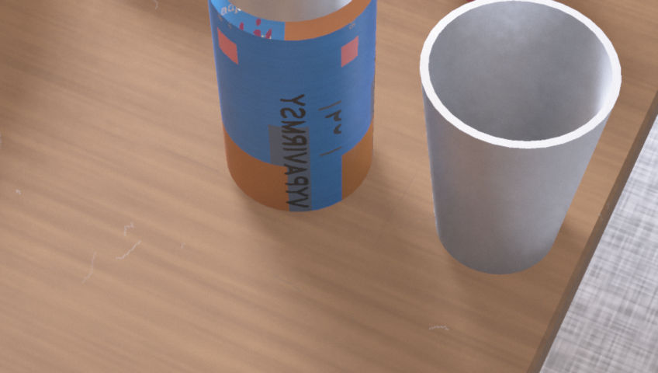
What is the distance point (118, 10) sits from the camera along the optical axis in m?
0.656

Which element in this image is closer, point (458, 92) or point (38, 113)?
point (458, 92)

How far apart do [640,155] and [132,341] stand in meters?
0.927

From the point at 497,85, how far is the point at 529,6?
0.042m

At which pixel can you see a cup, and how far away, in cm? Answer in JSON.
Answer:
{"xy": [512, 97], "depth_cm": 56.0}

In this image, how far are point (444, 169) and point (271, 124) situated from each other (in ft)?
0.226

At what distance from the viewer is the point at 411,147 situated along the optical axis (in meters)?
0.608

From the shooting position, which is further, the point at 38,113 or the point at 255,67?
the point at 38,113

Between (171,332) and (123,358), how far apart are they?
22 mm

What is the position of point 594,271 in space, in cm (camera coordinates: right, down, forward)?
(24.9, 8.0, 131.3)

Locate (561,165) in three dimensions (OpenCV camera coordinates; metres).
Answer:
(0.083, -0.008, 0.499)

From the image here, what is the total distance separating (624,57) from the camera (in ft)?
2.089

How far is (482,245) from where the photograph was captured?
551mm

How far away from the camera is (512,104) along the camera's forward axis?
563 millimetres

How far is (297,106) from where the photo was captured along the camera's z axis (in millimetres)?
525

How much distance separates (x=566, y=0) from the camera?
0.657 m

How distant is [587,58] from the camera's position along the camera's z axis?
0.523m

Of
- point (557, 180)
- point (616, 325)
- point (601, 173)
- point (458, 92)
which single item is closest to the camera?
point (557, 180)
